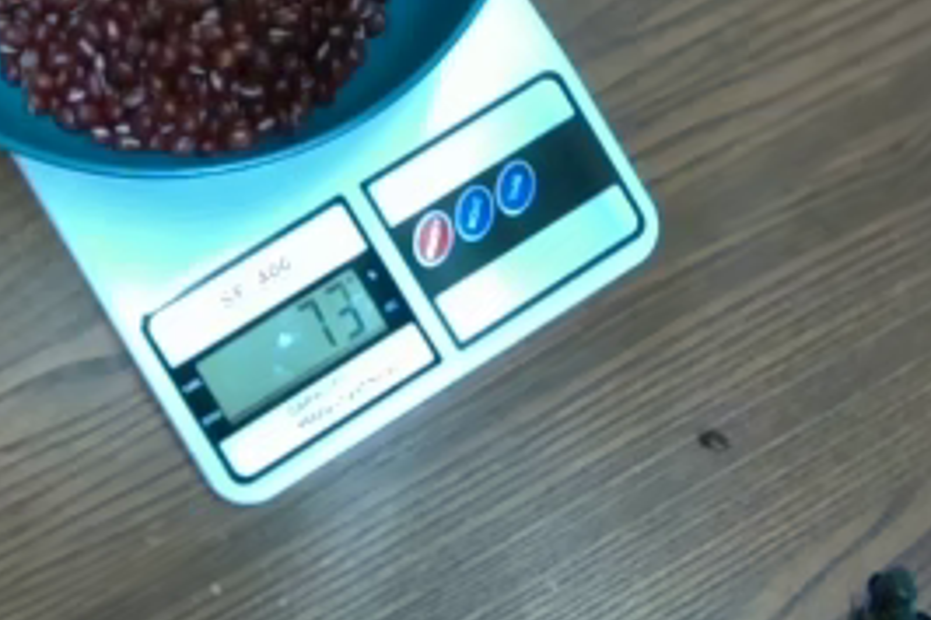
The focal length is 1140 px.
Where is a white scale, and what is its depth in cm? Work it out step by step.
Position in the image: (313, 281)
Endpoints: (127, 341), (575, 75)
Apparent size = sqrt((575 - 127)^2 + (341 - 75)^2) = 521 px
Actual size: about 15.1 cm
Distance = focal length * actual size / apparent size = 1140 * 15.1 / 521 = 33.0 cm
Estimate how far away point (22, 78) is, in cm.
29.8
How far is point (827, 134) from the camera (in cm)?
35.8
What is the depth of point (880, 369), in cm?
34.8
